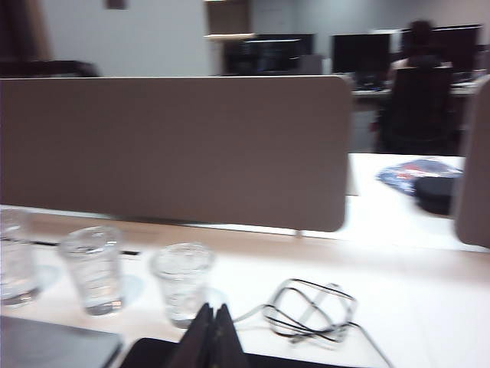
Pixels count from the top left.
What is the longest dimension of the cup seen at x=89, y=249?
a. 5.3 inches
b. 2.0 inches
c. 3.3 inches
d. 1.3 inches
a
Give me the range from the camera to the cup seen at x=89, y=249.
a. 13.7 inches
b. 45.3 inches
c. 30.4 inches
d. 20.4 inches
d
